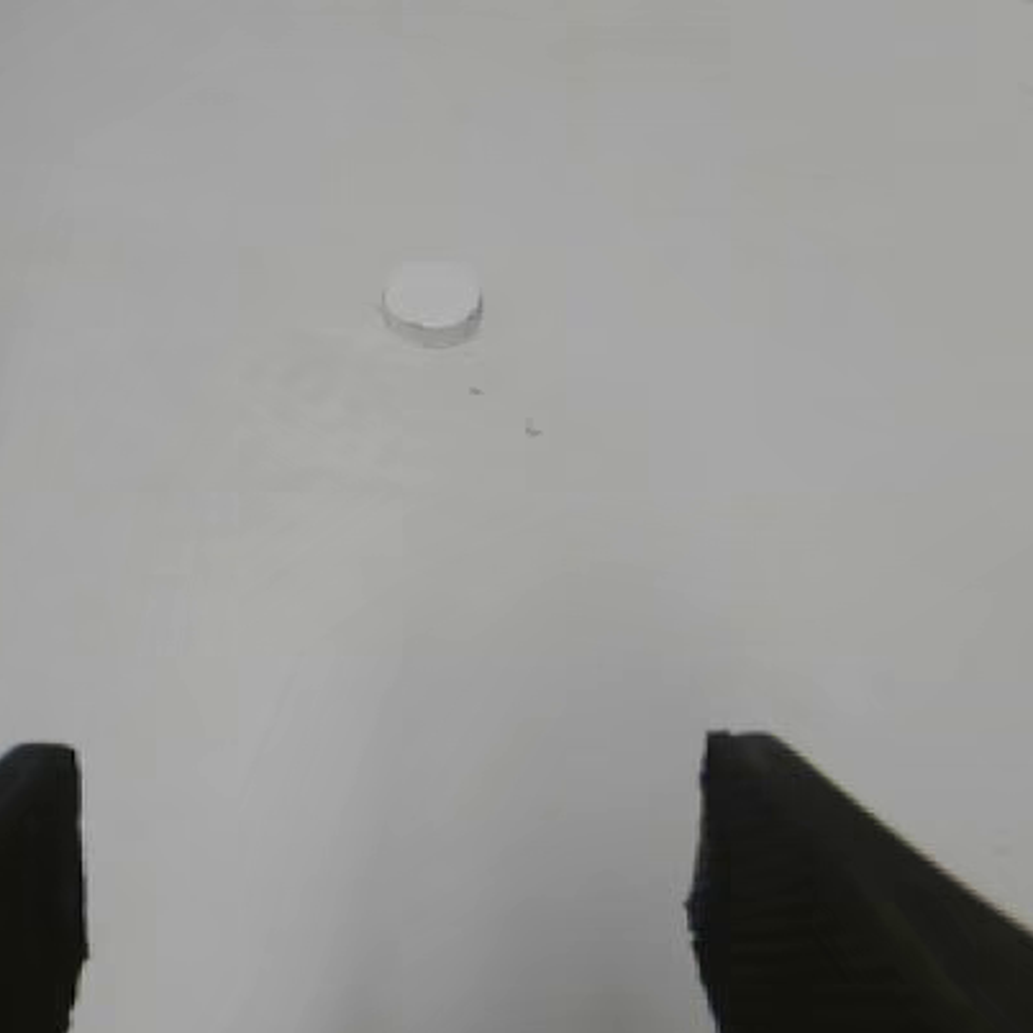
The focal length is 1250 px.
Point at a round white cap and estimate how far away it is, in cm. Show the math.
Position in the image: (434, 301)
Endpoints: (383, 305), (480, 305)
Apparent size = 480 − 383 = 97 px
Actual size ≈ 3.9 cm
Depth = focal length × actual size ÷ apparent size = 1250 × 3.9 ÷ 97 = 50.3 cm
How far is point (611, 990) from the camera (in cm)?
34.2
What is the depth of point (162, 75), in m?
0.585
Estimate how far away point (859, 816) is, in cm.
10.1
